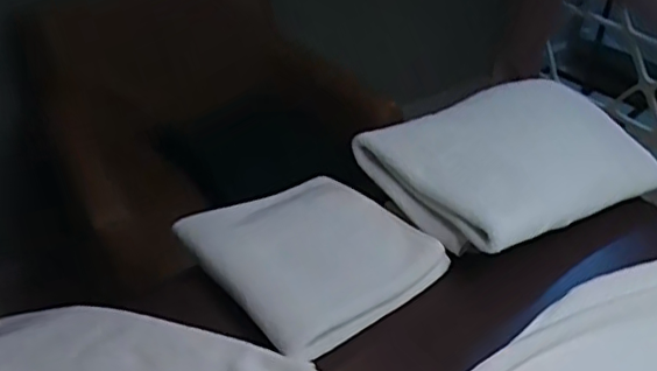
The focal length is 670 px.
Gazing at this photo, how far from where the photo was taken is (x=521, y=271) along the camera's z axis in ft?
2.85

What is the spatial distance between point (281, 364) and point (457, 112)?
1.660 ft

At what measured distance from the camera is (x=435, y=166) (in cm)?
93.6

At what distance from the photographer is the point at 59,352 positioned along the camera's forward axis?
722 millimetres

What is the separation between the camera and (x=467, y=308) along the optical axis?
0.86 metres

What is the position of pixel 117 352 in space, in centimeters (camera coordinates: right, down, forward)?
(-22.7, 18.0, 72.2)

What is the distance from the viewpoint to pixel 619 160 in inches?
36.54

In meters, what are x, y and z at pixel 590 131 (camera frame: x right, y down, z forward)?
(0.375, -0.078, 0.970)

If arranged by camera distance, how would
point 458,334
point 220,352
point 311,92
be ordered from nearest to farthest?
point 220,352 → point 458,334 → point 311,92

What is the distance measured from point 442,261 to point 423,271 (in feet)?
0.11

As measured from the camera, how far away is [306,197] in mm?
965

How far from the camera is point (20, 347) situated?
72.4cm

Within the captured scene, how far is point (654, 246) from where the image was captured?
922 millimetres

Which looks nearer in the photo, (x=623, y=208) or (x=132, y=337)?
(x=132, y=337)

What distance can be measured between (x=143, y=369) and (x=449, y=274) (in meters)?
0.39

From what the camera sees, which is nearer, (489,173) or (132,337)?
(132,337)

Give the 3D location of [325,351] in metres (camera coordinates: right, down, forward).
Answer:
(-0.003, 0.184, 0.746)

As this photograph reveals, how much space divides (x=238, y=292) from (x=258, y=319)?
0.130 feet

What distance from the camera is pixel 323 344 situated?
0.74 m

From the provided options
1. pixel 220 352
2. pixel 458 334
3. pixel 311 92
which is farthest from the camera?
pixel 311 92

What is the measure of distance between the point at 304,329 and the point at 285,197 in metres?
0.28

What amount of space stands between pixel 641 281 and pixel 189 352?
54.5 cm

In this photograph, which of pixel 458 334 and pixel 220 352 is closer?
pixel 220 352
